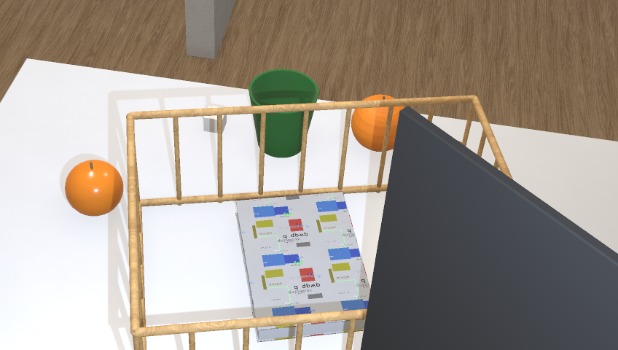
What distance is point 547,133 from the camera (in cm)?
127.0

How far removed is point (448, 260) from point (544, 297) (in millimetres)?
79

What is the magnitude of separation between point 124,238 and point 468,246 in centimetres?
56.0

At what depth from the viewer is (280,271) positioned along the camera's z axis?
104.3 centimetres

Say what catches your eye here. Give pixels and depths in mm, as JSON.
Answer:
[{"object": "book", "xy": [302, 262], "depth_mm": 1055}, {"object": "cup", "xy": [282, 124], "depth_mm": 1153}]

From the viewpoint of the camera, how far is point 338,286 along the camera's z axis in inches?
40.66

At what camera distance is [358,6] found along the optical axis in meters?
2.600

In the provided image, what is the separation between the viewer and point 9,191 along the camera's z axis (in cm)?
113.4

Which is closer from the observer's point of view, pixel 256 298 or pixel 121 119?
pixel 256 298

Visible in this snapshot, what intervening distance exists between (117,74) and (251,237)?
364mm

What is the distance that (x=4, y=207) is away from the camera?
1.115 meters

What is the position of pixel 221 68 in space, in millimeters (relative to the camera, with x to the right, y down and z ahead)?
(-216, -261, 2368)

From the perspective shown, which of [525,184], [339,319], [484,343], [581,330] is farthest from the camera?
[525,184]

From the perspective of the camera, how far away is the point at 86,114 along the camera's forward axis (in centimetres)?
124.1

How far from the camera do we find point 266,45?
8.030ft

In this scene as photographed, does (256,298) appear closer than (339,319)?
No

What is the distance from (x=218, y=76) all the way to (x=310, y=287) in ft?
4.530

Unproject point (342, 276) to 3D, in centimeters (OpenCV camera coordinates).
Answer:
(3.7, 11.0, 104.3)
